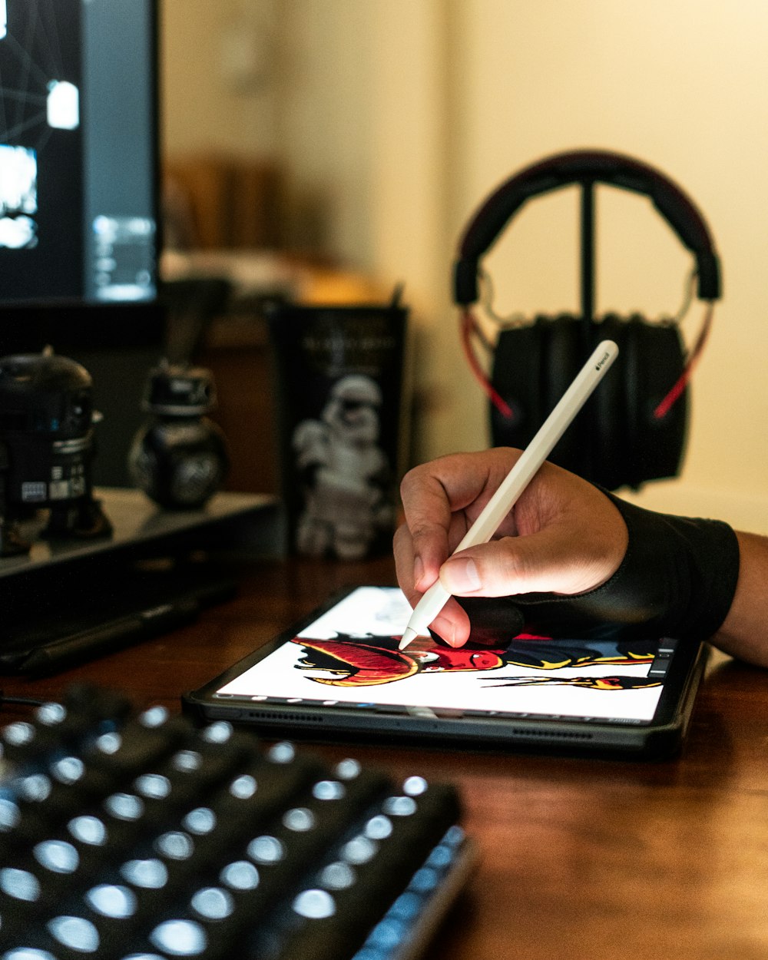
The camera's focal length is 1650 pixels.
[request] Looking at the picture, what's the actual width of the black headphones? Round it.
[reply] 0.15 metres
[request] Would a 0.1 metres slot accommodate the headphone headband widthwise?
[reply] no
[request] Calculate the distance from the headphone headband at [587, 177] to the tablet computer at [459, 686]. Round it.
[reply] 0.42 metres
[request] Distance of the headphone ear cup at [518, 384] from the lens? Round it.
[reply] 1.00 metres
